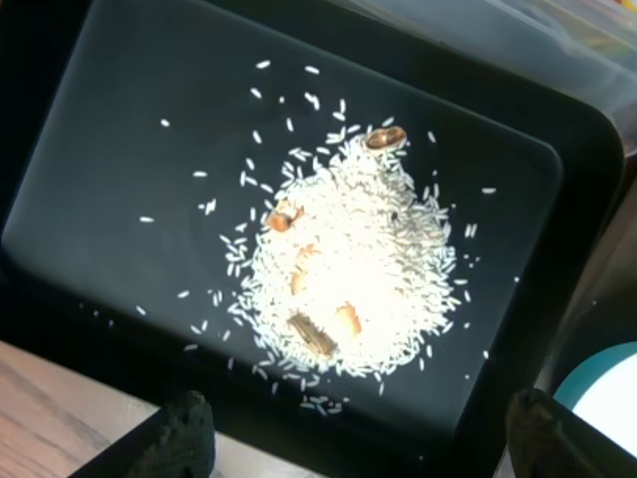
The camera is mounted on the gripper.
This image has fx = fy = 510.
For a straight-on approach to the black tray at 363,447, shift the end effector 0.4 centimetres right and 13.0 centimetres down.
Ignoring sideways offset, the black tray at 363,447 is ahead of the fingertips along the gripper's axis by 10.8 centimetres.
